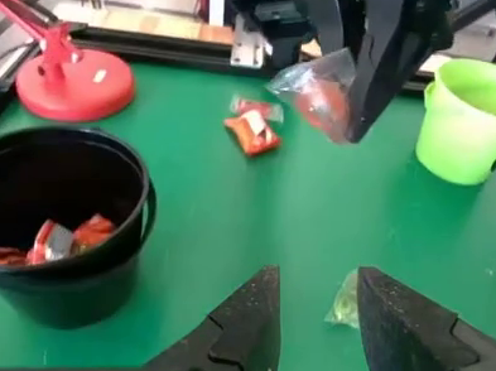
Question: Is the orange-red candy wrapper at <256, 136> right of the gripper or left of it? Answer in a sentence.
Answer: To reach the orange-red candy wrapper at <256, 136>, the hand has to go left.

Question: How far is the orange-red candy wrapper at <256, 136> beyond where the jaws currently end, along the gripper axis? Give it in meters. Answer in a sentence.
Answer: In the pointing direction, the distance still to close between the jaws and the orange-red candy wrapper at <256, 136> is 0.436 meters.

